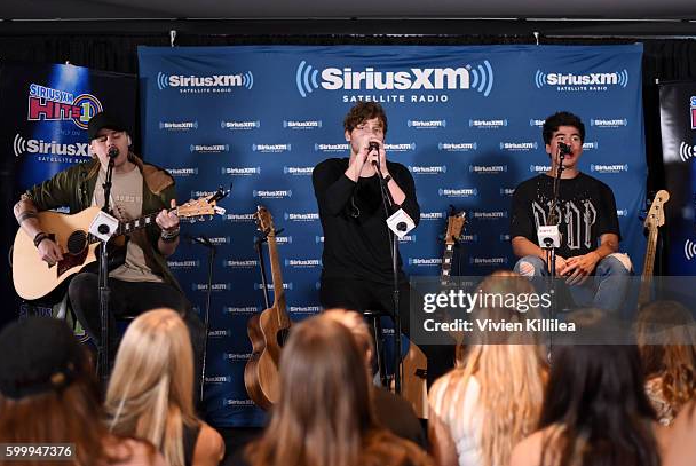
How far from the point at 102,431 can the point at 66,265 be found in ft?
10.2

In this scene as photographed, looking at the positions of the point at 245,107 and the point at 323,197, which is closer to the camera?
the point at 323,197

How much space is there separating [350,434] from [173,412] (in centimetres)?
56

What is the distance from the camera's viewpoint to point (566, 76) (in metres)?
6.53

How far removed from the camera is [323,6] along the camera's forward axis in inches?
251

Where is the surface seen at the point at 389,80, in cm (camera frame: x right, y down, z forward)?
(29, -105, 650)

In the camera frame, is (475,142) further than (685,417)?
Yes

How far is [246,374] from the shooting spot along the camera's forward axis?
5293mm

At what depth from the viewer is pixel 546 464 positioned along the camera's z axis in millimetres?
2347

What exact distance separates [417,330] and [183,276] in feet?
6.28

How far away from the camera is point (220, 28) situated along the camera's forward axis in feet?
21.8

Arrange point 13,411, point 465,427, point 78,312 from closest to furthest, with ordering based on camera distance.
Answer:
point 13,411, point 465,427, point 78,312

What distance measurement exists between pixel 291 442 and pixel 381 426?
0.24 meters

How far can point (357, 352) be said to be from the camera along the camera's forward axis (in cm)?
225

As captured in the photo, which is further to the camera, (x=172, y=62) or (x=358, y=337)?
(x=172, y=62)

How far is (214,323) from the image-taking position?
636 centimetres

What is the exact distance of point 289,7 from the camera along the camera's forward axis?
6.39 metres

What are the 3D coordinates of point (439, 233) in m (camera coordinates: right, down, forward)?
(0.63, 0.00, 6.48)

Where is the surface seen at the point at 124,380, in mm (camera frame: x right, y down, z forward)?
(-589, 389, 2470)

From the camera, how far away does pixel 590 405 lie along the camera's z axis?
2356mm

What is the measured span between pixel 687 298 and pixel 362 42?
289 centimetres

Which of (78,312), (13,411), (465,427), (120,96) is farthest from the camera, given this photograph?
(120,96)

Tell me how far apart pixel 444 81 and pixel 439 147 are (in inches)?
18.0
